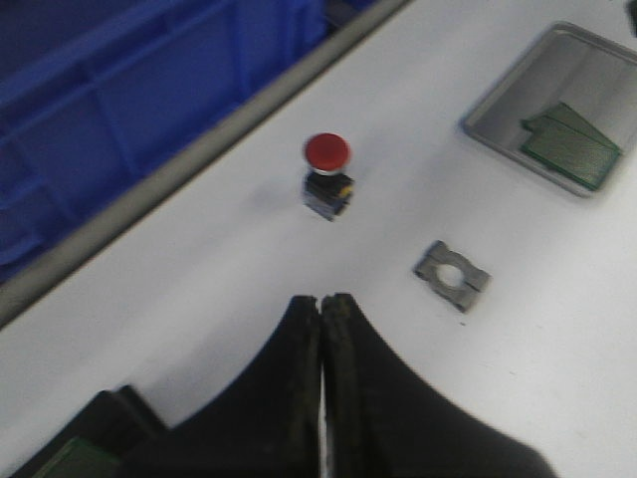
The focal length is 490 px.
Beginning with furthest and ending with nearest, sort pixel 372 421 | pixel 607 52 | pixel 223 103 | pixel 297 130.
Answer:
1. pixel 607 52
2. pixel 297 130
3. pixel 223 103
4. pixel 372 421

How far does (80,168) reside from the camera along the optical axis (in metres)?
0.372

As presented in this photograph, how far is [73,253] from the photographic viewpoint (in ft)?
1.342

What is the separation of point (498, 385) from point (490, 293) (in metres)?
0.076

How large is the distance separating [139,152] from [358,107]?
0.237m

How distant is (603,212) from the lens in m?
0.454

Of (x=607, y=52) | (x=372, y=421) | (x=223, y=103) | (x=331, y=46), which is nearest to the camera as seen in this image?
(x=372, y=421)

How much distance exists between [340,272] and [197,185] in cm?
16.4

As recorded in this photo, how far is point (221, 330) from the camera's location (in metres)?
0.390

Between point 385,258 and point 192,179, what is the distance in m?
0.203

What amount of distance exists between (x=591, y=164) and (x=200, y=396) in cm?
41.7

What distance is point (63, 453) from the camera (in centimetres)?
25.4

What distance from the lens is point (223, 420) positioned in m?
0.065

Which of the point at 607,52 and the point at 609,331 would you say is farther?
the point at 607,52

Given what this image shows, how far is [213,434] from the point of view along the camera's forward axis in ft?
0.198

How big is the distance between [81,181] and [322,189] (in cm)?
19.2

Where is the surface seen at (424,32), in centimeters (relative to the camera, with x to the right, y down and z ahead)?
(13.0, -22.9, 60.9)

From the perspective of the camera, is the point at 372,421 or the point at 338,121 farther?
the point at 338,121

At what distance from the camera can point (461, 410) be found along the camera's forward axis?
2.70 inches

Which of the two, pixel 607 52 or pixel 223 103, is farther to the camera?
pixel 607 52

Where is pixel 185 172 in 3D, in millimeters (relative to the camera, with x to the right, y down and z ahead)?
(-127, -42, 463)

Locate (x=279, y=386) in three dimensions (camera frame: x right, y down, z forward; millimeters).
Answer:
(-6, 26, 75)

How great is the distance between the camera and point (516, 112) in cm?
52.7
